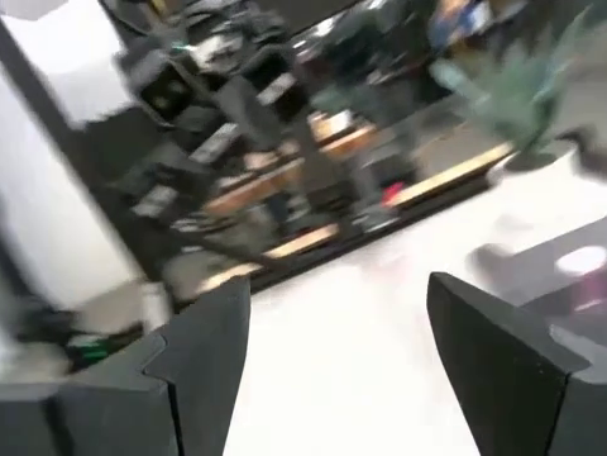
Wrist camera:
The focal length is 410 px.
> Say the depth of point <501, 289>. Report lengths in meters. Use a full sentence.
Point <501, 289> lies at roughly 0.413 meters from the camera.
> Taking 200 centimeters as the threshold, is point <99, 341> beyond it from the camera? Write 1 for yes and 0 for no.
0
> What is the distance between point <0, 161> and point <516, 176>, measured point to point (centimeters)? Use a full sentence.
Measured point to point, point <0, 161> and point <516, 176> are 403.3 centimeters apart.
